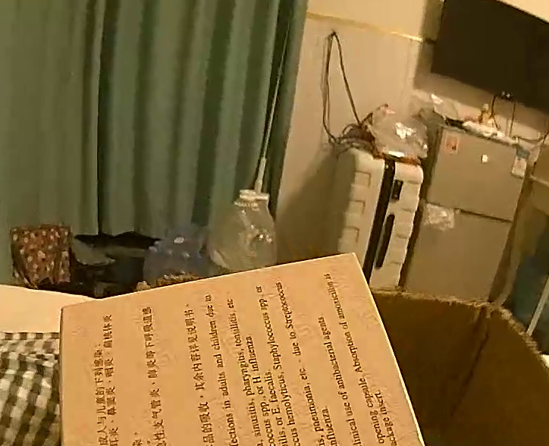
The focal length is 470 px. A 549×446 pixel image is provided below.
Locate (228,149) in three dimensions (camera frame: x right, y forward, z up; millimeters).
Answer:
(-201, 2069, 330)

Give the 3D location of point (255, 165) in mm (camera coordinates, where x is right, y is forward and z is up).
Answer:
(-81, 2077, 256)

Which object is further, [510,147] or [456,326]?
[510,147]

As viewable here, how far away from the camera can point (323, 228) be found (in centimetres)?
211.6

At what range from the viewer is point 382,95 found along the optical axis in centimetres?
193.4

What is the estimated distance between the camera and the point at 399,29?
1860 millimetres

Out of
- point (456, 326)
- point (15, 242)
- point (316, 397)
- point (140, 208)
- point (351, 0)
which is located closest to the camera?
point (316, 397)

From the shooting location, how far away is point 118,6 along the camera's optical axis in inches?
71.97

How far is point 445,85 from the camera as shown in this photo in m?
1.90

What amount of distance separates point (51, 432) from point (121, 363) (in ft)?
1.00

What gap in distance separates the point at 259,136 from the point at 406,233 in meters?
0.77

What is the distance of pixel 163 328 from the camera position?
10.1 centimetres

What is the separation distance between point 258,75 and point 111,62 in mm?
645

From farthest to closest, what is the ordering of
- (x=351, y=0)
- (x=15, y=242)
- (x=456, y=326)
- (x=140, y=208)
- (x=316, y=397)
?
(x=140, y=208), (x=351, y=0), (x=15, y=242), (x=456, y=326), (x=316, y=397)

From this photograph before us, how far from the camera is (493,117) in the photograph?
1908 mm

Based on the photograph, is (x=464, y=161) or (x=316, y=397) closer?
(x=316, y=397)

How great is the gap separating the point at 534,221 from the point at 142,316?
7.020ft

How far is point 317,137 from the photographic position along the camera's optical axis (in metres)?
2.01

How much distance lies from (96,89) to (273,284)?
2.06 metres

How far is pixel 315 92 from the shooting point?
195.4 centimetres

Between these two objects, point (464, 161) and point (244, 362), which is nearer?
point (244, 362)

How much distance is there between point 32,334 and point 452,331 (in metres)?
0.40

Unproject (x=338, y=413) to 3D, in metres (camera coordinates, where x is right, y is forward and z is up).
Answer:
(0.013, 0.089, -0.038)
